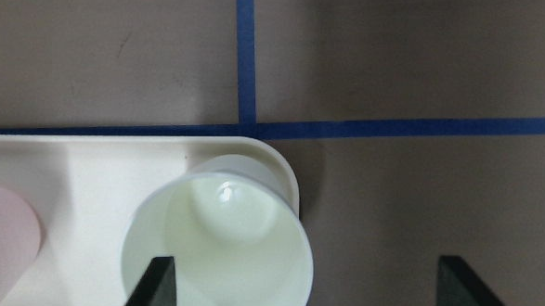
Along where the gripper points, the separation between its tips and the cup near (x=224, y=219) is 7 cm.
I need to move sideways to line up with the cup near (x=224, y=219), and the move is 4 cm to the left.
